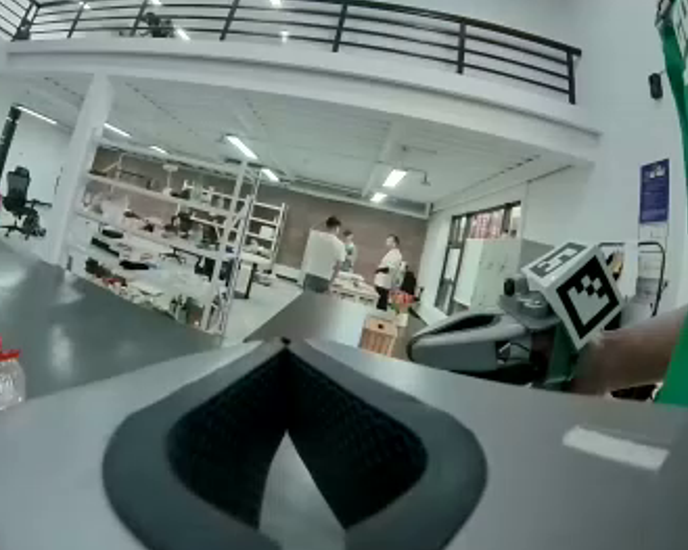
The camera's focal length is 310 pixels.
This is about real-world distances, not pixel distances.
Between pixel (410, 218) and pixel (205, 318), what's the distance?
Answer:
Around 5.613 m
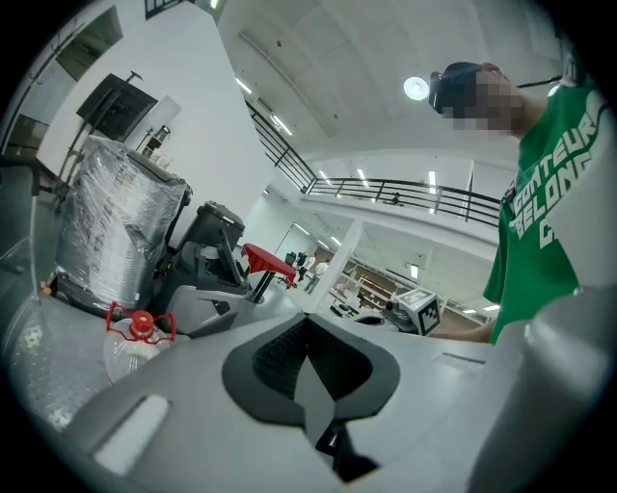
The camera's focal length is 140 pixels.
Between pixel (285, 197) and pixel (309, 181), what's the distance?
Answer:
Around 1.193 m
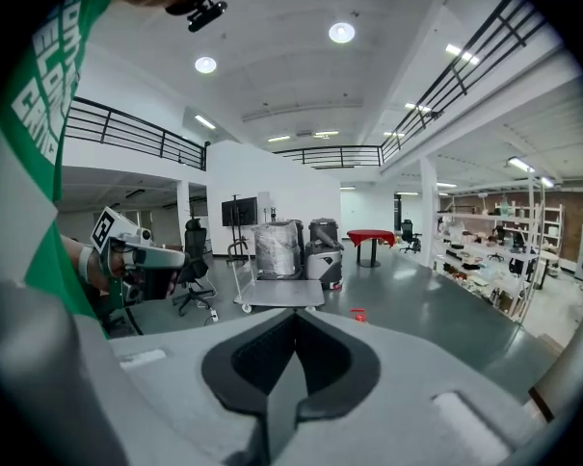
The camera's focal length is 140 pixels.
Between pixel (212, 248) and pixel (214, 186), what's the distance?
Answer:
Around 1.988 m
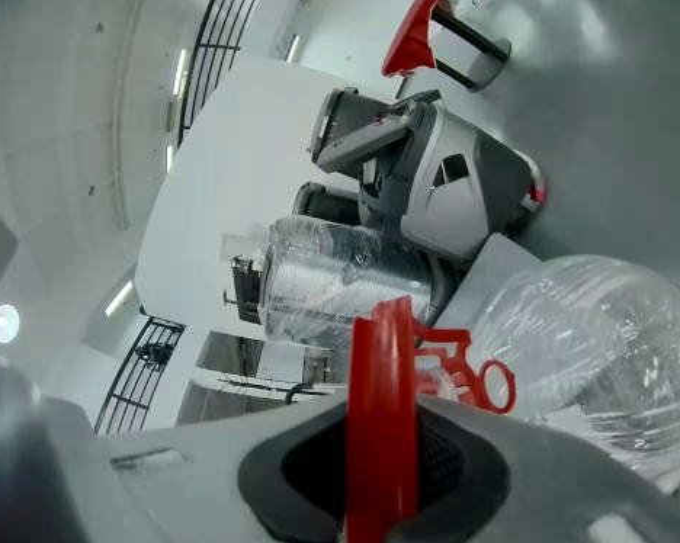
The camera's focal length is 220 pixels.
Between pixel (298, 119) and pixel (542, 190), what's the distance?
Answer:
Around 2.063 m
